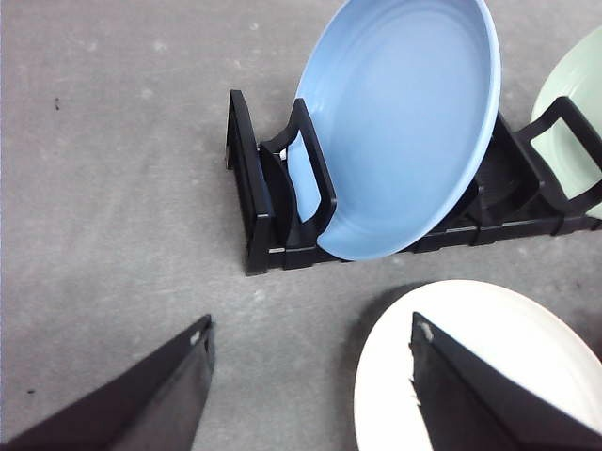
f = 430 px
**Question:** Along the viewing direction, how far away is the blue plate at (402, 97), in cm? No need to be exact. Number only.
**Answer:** 31

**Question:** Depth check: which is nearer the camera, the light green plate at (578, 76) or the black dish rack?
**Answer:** black dish rack

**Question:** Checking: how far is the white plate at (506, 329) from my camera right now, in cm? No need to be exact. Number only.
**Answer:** 34

